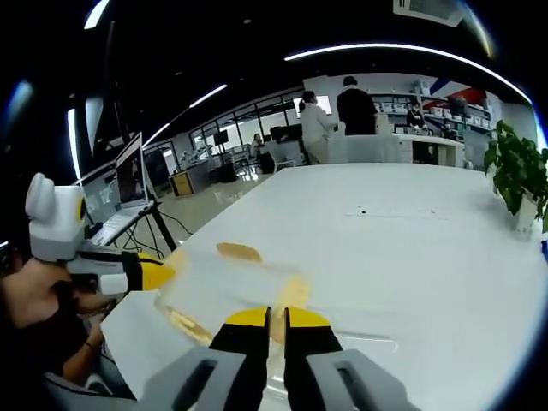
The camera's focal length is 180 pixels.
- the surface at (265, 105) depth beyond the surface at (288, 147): 0.90 meters
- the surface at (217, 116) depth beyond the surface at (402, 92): 2.18 meters
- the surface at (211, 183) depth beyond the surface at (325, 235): 4.15 meters
